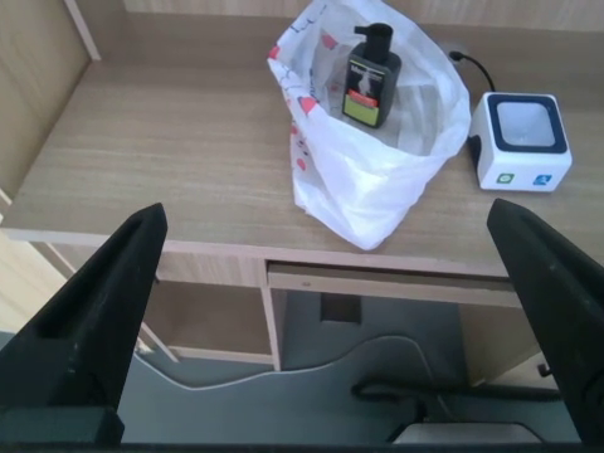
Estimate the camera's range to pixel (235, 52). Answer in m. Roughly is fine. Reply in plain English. Pixel (235, 52) lies at roughly 0.67 m from the camera.
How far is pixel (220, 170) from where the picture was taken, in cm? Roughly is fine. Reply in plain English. In this image, the depth of pixel (220, 170) is roughly 53 cm.
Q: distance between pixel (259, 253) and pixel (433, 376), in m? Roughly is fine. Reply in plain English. As the crow flies, pixel (259, 253) to pixel (433, 376) is 0.78 m.
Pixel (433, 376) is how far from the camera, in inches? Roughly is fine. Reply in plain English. Pixel (433, 376) is at a depth of 42 in.
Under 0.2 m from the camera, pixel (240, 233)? No.
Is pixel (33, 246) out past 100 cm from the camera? No.
